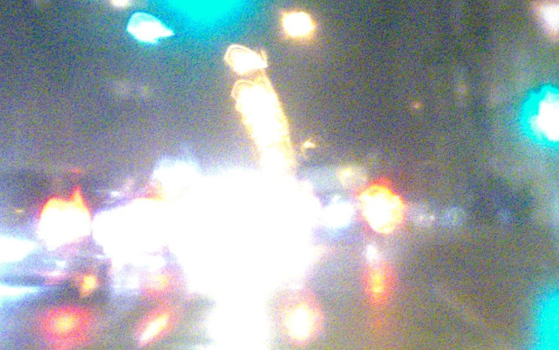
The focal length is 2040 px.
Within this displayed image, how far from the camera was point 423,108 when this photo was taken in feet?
118

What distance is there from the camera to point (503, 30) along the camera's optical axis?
117 feet

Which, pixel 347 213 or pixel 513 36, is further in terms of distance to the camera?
pixel 347 213

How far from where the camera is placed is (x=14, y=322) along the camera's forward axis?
1084 inches

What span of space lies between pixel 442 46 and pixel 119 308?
6016mm

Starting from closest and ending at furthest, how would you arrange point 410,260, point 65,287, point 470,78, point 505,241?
point 65,287
point 470,78
point 505,241
point 410,260

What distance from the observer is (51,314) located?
27466 millimetres

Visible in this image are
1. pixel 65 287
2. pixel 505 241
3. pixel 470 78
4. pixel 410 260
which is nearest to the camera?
pixel 65 287

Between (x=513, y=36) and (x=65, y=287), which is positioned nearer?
(x=65, y=287)

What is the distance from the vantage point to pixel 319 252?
3901 cm

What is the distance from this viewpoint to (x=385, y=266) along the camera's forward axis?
128 ft

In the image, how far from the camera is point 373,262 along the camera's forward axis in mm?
38853

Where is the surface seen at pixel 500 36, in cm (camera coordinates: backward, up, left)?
(-3569, 241, -388)

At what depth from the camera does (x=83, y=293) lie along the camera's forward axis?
27488mm

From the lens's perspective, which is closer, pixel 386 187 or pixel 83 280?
pixel 83 280

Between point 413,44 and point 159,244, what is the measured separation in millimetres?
6198

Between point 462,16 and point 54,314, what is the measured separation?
11379 mm

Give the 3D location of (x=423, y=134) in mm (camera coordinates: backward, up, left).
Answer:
(-35947, 706, -2554)

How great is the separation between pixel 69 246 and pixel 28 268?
630mm

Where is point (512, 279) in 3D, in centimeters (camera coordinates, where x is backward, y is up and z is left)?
(-3578, -183, -412)

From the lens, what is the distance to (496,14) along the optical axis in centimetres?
2934

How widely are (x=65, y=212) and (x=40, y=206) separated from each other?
0.34 meters

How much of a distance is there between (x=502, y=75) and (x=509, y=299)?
7.41 m
